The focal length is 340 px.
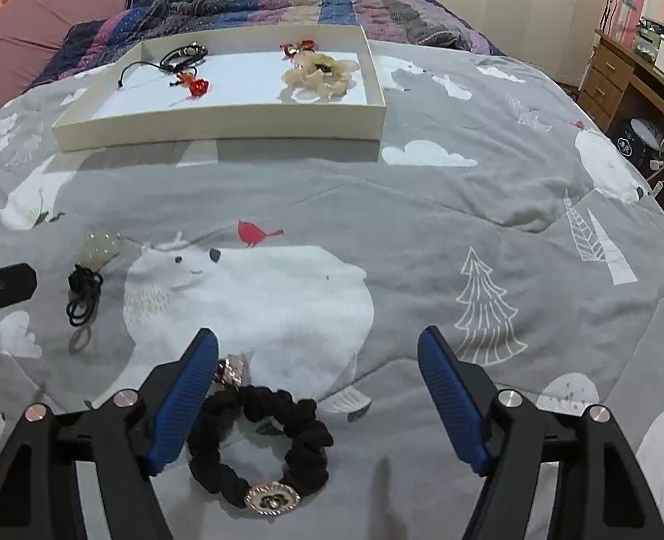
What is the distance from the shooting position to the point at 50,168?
0.801 ft

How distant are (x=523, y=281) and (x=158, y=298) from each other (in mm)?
224

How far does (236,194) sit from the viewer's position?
0.225 meters

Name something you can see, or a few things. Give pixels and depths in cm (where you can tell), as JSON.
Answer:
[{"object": "black scrunchie", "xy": [260, 440], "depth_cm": 14.1}, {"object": "striped blanket", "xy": [315, 7], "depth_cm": 122.0}, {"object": "tray", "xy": [222, 129], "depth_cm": 25.3}, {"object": "wooden desk", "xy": [646, 82]}]

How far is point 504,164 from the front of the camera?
25.8cm

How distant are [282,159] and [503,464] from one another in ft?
0.791

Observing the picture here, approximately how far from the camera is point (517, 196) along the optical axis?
0.776ft

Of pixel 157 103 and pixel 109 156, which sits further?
pixel 157 103

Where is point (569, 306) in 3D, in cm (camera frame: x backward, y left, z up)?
(-18.5, -15.8, -2.8)

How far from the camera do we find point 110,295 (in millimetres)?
176

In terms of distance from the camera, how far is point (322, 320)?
0.177 meters

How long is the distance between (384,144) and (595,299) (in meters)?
0.207

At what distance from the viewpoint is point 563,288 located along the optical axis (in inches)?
7.55

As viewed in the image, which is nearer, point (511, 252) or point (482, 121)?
point (511, 252)

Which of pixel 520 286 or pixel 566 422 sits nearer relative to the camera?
pixel 566 422

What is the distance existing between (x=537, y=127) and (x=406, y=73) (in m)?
0.166

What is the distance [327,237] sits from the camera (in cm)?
20.8

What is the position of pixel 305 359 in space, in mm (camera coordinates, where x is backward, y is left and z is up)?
(-165, 13, -45)
